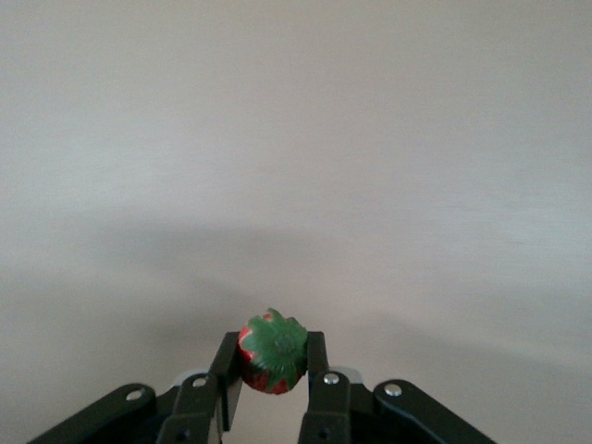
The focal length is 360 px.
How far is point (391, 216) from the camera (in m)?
0.252
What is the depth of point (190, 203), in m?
0.275
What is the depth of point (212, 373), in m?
0.125
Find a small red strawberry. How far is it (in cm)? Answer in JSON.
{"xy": [272, 339], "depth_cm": 14.7}
